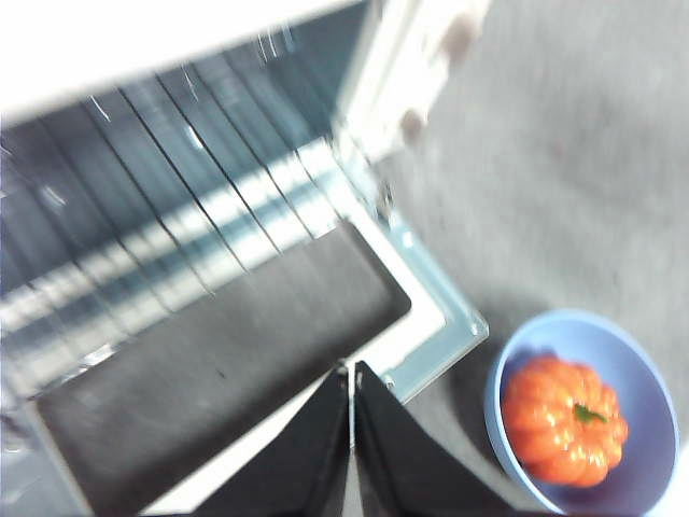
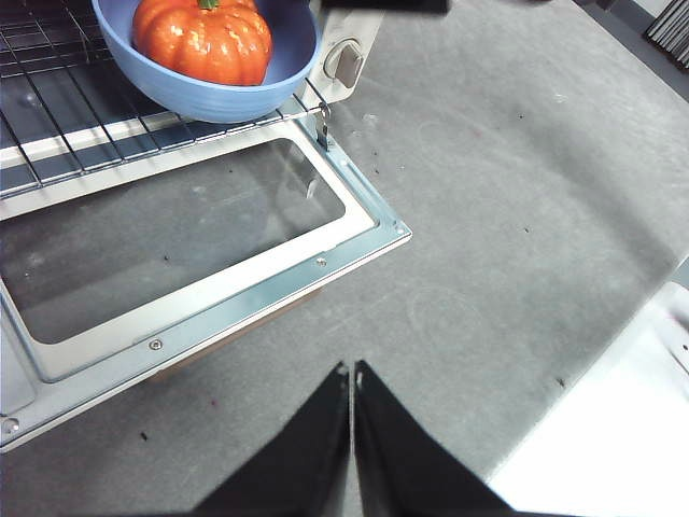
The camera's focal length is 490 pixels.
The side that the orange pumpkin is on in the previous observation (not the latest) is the right.
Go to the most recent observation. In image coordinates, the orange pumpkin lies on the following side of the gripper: left.
